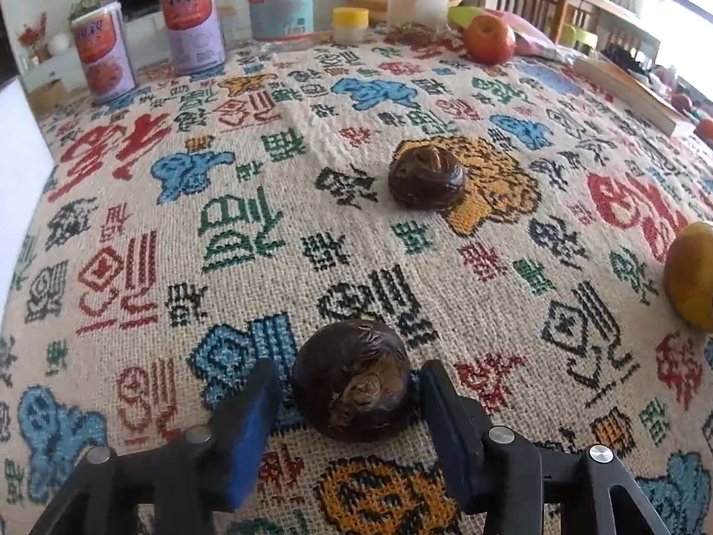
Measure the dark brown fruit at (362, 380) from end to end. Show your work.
Physical size ≈ 3.7 cm
Edge pixels: (292, 385), (409, 377)
Size in the image = √((409 - 292)² + (385 - 377)²) = 117 px
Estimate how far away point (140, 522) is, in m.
0.087
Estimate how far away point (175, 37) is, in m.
0.282
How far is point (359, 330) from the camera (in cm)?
10.6
